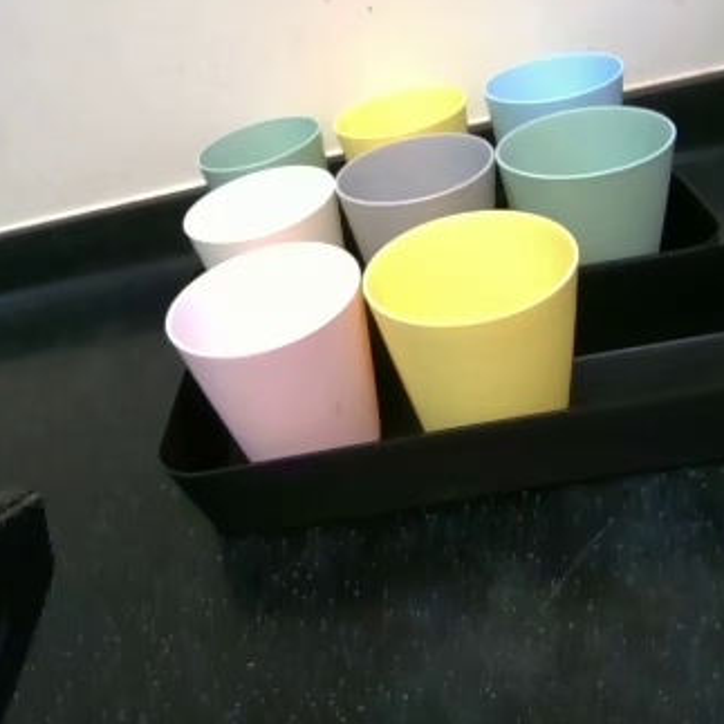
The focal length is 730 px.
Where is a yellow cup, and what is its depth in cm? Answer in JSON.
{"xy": [469, 283], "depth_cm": 30.1}
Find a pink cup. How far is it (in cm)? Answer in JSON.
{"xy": [265, 319], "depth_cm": 30.4}
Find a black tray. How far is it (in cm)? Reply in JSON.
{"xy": [722, 341], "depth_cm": 31.6}
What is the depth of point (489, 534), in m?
0.264
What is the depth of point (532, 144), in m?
0.366
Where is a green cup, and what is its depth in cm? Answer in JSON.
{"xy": [279, 142], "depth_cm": 44.6}
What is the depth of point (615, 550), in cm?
24.7
